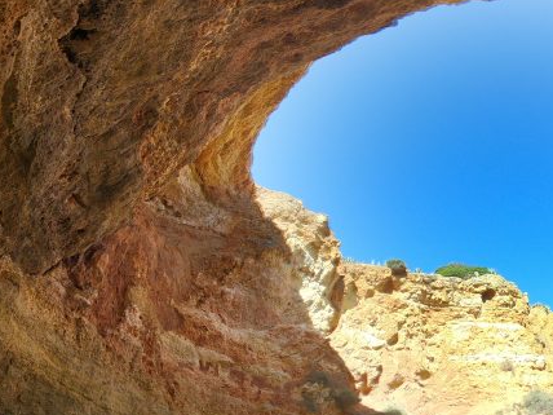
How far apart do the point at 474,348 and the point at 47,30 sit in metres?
14.1

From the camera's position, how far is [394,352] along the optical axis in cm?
1740

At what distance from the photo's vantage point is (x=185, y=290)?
40.4 ft

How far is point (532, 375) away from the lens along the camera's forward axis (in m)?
16.2

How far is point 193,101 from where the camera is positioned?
856 centimetres

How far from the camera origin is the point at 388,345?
57.6 ft

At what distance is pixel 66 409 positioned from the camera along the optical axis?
26.1ft

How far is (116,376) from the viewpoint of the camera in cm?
887

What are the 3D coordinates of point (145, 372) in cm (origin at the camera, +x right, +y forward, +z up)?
(-177, 944, -227)

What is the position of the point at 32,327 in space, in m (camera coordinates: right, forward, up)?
(-2.61, 7.64, -1.32)

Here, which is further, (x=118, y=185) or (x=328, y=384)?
(x=328, y=384)

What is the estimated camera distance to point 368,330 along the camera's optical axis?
1775 centimetres

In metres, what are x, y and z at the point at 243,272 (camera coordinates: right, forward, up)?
(-0.65, 14.20, -1.35)

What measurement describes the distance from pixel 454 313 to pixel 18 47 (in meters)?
14.6

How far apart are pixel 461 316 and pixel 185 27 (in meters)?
13.2

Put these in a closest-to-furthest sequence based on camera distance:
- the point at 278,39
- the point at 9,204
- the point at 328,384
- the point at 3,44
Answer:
the point at 3,44, the point at 9,204, the point at 278,39, the point at 328,384

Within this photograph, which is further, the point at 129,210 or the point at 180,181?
the point at 180,181

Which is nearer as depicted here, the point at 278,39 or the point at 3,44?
the point at 3,44

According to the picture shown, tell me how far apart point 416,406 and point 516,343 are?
3.53m

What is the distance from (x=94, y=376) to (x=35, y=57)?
3963mm

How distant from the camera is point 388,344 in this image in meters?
17.6

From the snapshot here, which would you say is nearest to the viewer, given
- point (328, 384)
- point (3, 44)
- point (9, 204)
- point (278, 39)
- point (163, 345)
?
point (3, 44)

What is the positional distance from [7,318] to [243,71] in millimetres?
4004
